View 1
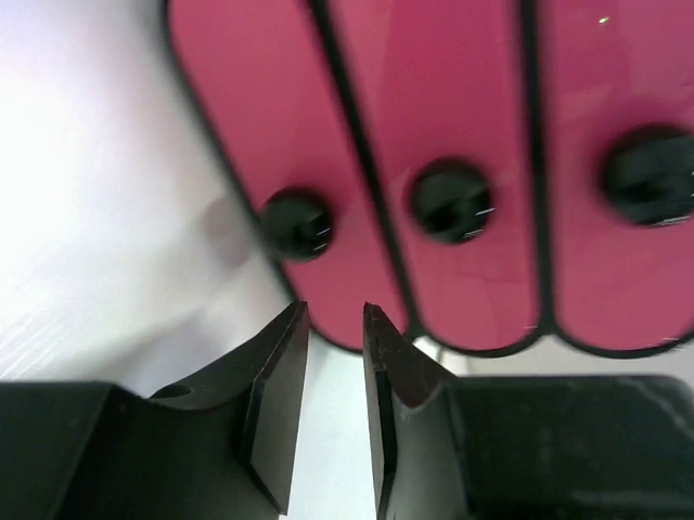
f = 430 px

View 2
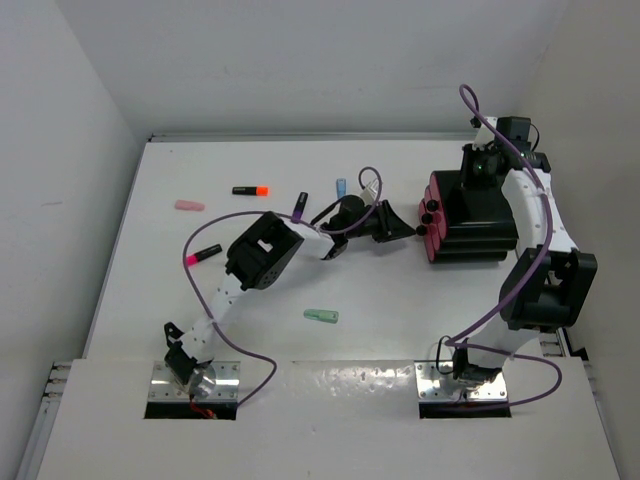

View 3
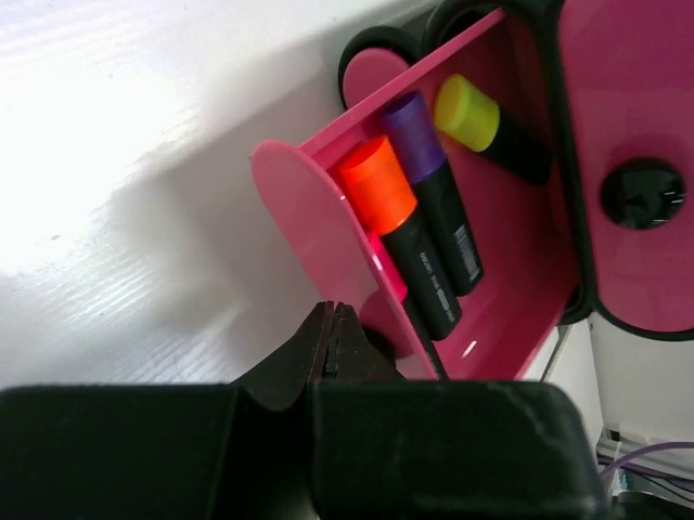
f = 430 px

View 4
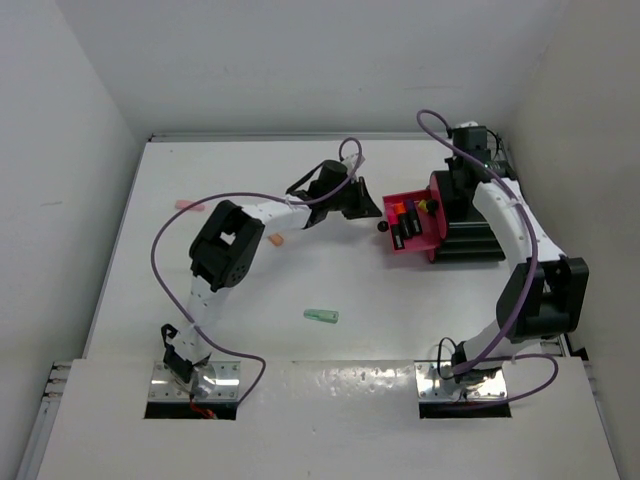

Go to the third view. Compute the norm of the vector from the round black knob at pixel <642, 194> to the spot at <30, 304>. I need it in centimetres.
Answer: Going straight from the round black knob at pixel <642, 194> to the spot at <30, 304> covers 23.6 centimetres.
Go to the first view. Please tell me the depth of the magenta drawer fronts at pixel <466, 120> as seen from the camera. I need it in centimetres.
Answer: Looking through the camera, the magenta drawer fronts at pixel <466, 120> are about 14.0 centimetres away.
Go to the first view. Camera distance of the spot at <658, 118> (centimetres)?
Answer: From where the picture was taken, the spot at <658, 118> is about 12.4 centimetres away.
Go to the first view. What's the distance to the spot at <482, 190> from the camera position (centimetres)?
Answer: The distance from the camera to the spot at <482, 190> comes out to 14.2 centimetres.
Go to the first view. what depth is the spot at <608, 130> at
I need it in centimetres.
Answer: The spot at <608, 130> sits 13.0 centimetres from the camera.
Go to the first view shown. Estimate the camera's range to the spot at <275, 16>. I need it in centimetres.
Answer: Seen from the camera, the spot at <275, 16> lies at a depth of 13.4 centimetres.
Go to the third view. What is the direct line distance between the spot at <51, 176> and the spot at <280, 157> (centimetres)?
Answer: The 3D distance between the spot at <51, 176> and the spot at <280, 157> comes to 8.8 centimetres.
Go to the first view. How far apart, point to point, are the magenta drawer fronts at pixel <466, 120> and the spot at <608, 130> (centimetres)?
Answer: The 3D distance between the magenta drawer fronts at pixel <466, 120> and the spot at <608, 130> comes to 4.3 centimetres.
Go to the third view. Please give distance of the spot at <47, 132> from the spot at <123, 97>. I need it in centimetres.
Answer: The distance of the spot at <47, 132> from the spot at <123, 97> is about 3.2 centimetres.
